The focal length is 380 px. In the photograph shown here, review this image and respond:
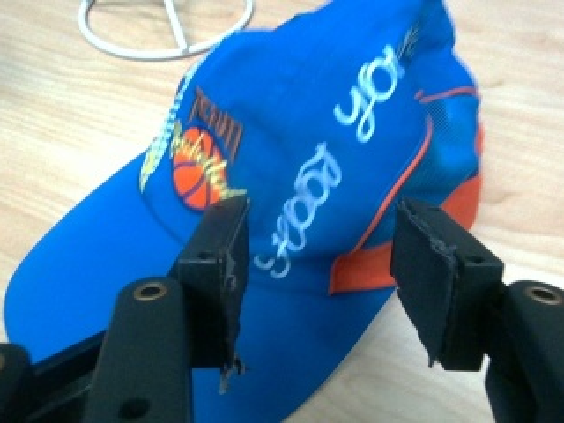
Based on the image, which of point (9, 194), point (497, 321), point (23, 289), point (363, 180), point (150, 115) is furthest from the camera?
point (150, 115)

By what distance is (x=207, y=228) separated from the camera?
86 mm

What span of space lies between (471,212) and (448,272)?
4.61 inches

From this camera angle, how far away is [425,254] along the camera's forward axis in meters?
0.082

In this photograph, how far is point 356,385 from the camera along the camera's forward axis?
0.158 m

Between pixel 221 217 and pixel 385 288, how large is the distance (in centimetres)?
9.8

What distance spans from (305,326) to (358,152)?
3.00 inches

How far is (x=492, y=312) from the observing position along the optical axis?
0.230 ft

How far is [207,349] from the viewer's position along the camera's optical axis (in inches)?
2.99

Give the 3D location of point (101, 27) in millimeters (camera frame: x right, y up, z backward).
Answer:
(-141, 144, -298)

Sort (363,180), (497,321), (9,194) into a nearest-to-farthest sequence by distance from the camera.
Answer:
1. (497,321)
2. (363,180)
3. (9,194)

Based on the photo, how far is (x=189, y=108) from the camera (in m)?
0.143

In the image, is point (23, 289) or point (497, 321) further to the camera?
point (23, 289)

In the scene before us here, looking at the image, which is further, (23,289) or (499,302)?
(23,289)

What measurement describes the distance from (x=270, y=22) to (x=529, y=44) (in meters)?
0.201

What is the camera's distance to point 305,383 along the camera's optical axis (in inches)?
5.89

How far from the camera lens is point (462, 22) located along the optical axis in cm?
30.8

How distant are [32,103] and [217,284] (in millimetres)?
250

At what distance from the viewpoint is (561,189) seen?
8.48 inches

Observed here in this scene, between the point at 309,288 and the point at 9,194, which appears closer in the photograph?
the point at 309,288

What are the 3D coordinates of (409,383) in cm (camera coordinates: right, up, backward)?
(5.3, -7.2, -15.9)

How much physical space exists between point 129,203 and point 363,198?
123mm

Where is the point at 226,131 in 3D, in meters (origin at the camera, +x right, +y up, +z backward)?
(-0.019, 0.027, -0.131)
